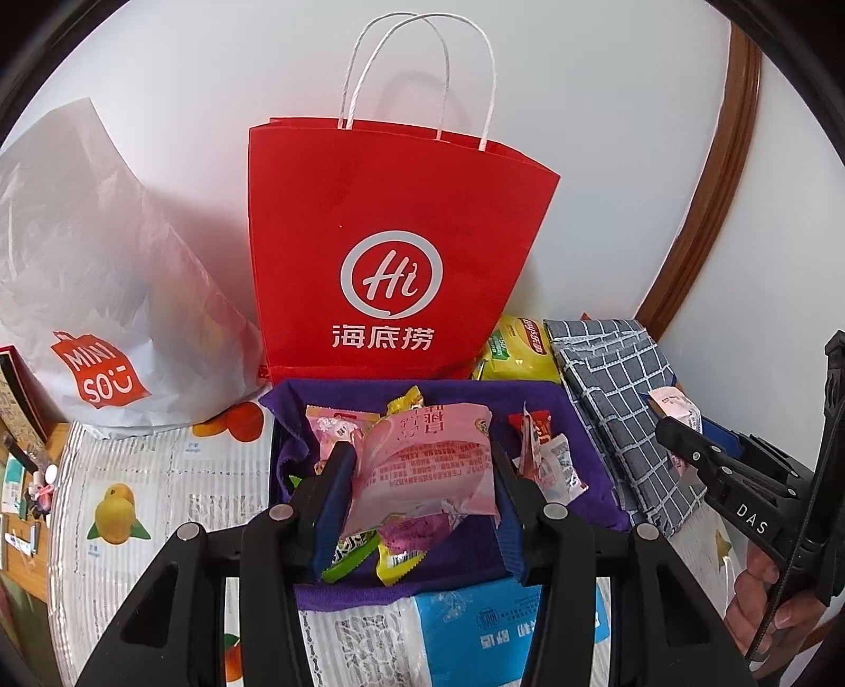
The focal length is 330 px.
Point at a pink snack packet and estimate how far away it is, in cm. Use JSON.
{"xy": [426, 461], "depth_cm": 9.8}
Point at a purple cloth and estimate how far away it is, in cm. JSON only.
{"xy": [468, 556], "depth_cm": 24.9}
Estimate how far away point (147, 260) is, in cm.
16.0
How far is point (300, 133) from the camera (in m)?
0.153
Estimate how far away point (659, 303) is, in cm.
51.9
